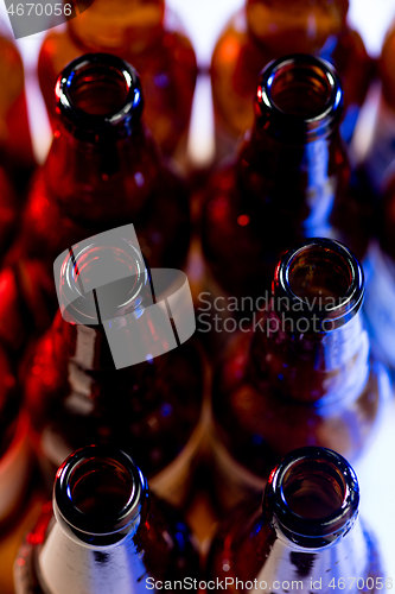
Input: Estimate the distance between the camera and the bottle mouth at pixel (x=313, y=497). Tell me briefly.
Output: Looks like 298 mm.
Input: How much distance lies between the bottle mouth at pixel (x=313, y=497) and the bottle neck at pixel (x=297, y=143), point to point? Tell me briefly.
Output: I get 107 mm.
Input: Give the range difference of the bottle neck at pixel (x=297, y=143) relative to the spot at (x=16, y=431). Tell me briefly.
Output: Around -64 mm, I think.
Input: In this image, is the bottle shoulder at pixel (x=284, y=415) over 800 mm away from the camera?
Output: no
